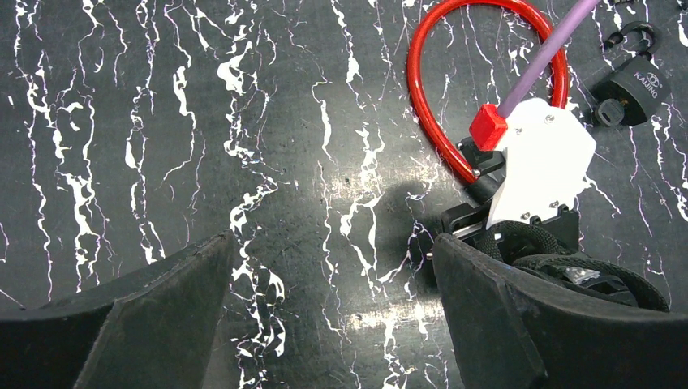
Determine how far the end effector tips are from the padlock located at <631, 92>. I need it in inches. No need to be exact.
15 inches
